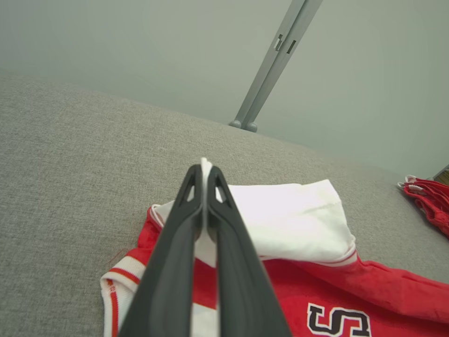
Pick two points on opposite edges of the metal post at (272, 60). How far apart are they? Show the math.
Real size ≈ 6.9 cm
Edges: (264, 56), (285, 67)
Apparent size = √((285 − 264)² + (67 − 56)²) = 24 px
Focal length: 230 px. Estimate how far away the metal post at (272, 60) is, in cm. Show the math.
Distance = focal length × real size ÷ apparent size = 230 × 6.9 ÷ 24 = 66.1 cm
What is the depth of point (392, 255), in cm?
26.1
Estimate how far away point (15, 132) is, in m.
0.22
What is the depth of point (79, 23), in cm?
52.1
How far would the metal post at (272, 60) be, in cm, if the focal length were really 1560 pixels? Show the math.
Distance = focal length × real size ÷ apparent size = 1560 × 6.9 ÷ 24 = 448.5 cm
